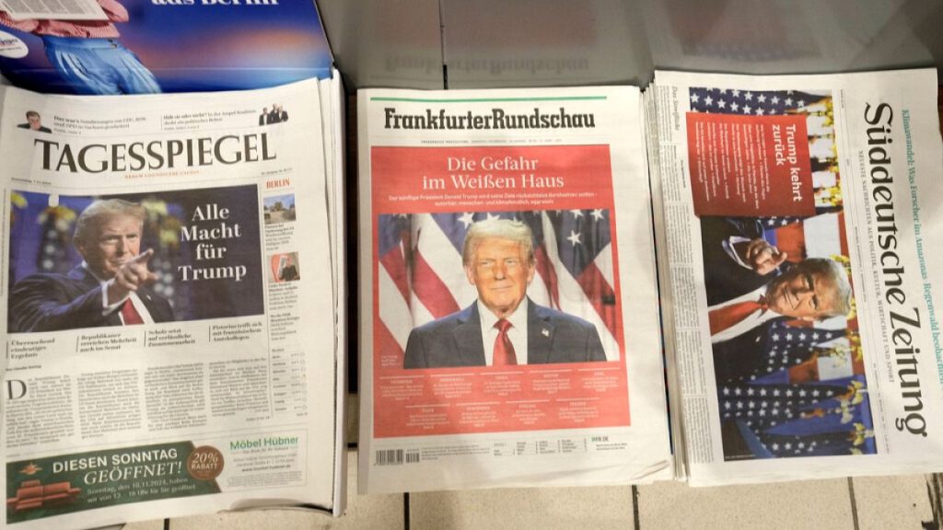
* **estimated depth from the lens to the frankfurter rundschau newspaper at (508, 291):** 77.3 cm.
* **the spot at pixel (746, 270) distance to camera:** 78.0 cm.
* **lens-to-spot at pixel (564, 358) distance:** 76.6 cm.
